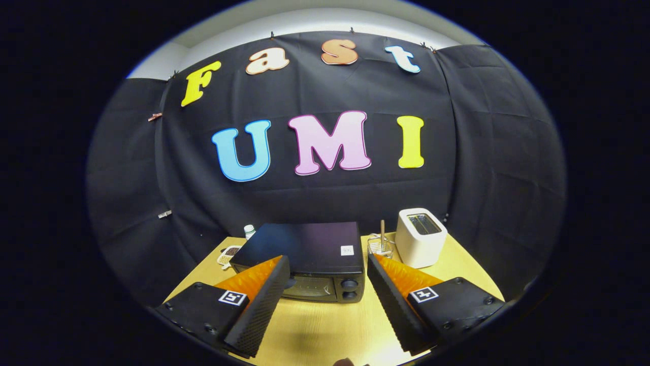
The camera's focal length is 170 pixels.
I'd like the distance from the camera to the closed toaster oven at pixel <304, 259>.
0.348 meters.

Estimate how far from the lens the spot at pixel <291, 144> is.
0.758 meters.

Give an estimate of the distance between the spot at pixel <364, 104> and the closed toaster oven at pixel <304, 259>.
0.785 meters.

i need the depth for the spot at pixel <372, 261>
0.128 meters.

Order the spot at pixel <440, 229> and the spot at pixel <229, 149> by distance to the camera: which is closest?
The spot at pixel <440, 229>.

